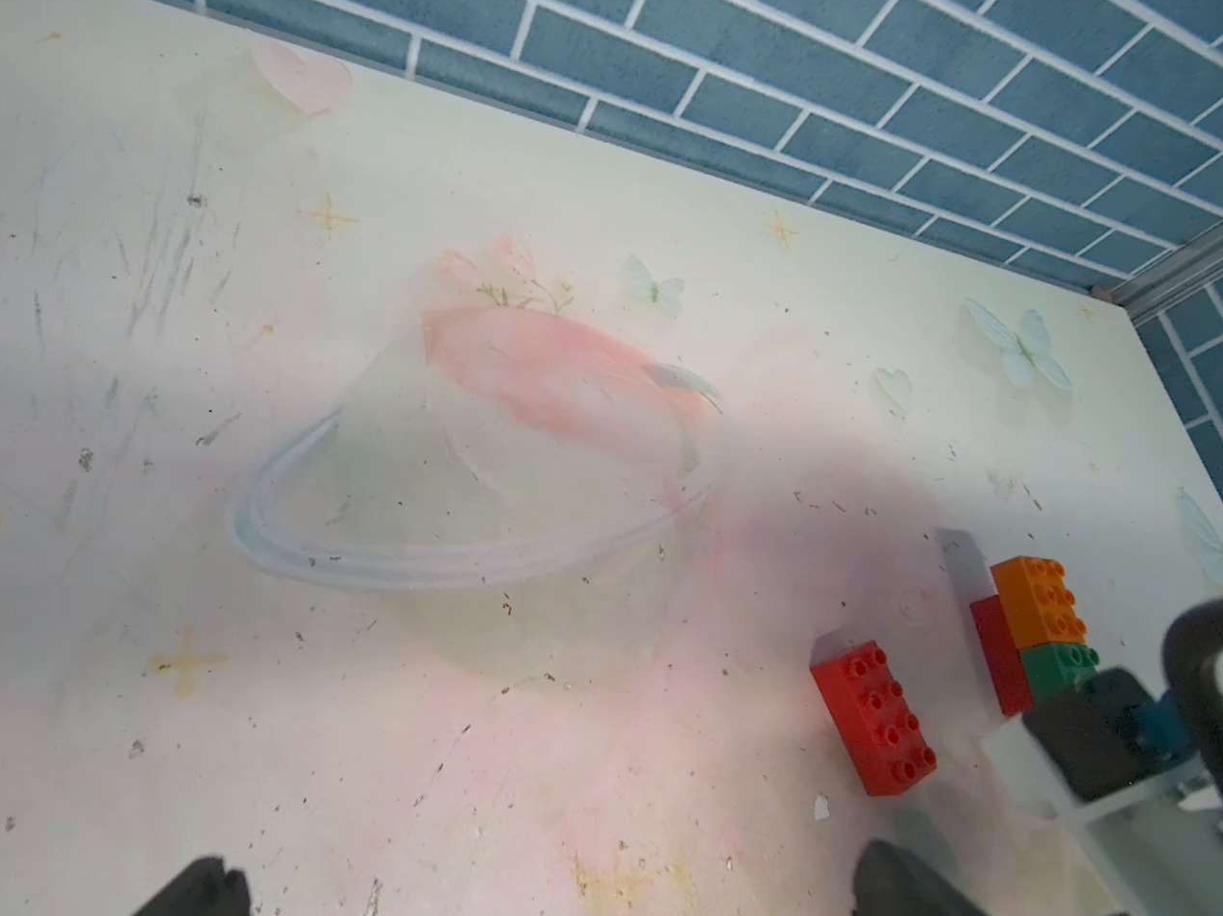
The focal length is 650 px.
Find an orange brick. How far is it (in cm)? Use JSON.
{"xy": [1040, 605], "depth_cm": 36.5}
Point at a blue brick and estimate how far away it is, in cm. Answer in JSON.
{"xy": [688, 16], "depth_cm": 39.9}
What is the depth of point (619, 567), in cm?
31.5
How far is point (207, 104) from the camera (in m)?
0.329
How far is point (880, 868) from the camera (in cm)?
8.4
